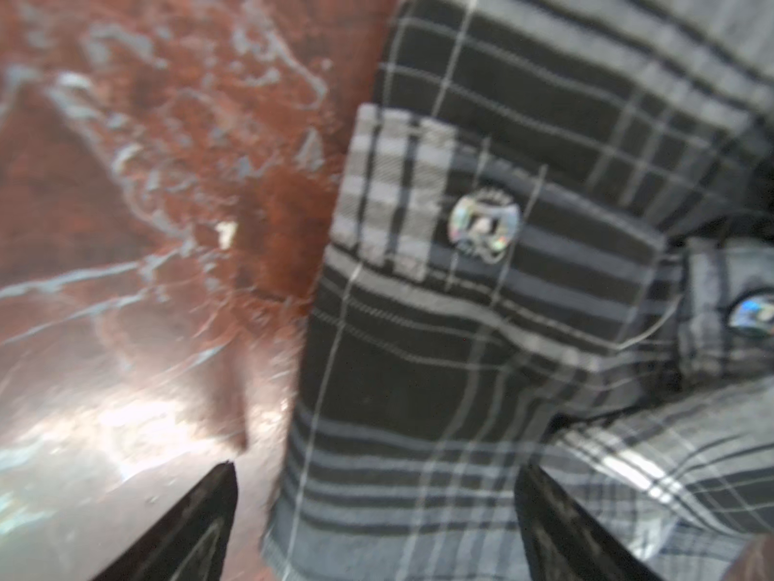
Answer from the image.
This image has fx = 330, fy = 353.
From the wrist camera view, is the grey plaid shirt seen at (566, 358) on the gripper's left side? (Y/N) N
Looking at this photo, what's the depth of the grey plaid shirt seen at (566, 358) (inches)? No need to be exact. 3 in
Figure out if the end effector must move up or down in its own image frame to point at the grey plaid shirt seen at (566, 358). up
